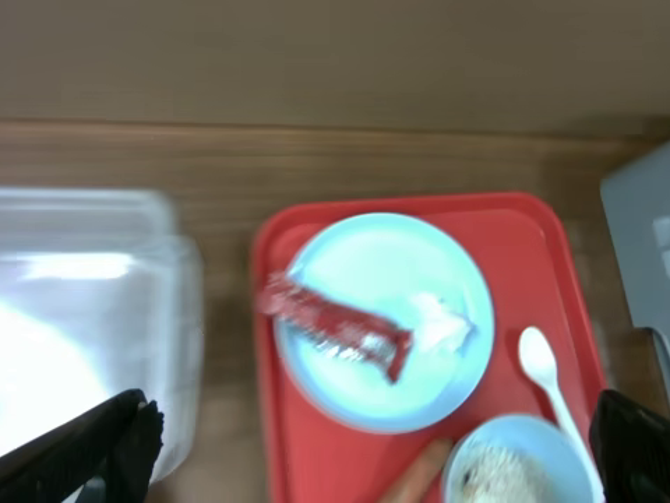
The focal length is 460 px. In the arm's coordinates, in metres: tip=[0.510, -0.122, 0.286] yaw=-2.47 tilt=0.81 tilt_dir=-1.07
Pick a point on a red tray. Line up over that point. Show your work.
Red tray: at (335, 463)
Where the gripper would land: (308, 410)
Offset right in the image: about 0.024 m
Offset up in the image: about -0.040 m
Image right, in the arm's axes = (cos(yaw), sin(yaw)) = (cos(-2.47), sin(-2.47)) = (-0.783, -0.622)
Image up, in the arm's axes = (-sin(yaw), cos(yaw)) = (0.622, -0.783)
Move = offset right * image right + offset up * image up = 0.024 * (-0.783, -0.622) + (-0.040) * (0.622, -0.783) = (-0.044, 0.016) m
New position = tip + move = (0.510, -0.122) + (-0.044, 0.016) = (0.466, -0.106) m
Length of the move = sqrt((-0.044)^2 + 0.016^2) = 0.047 m
Already lined up (within 0.02 m)? 0.047 >= 0.02, so no
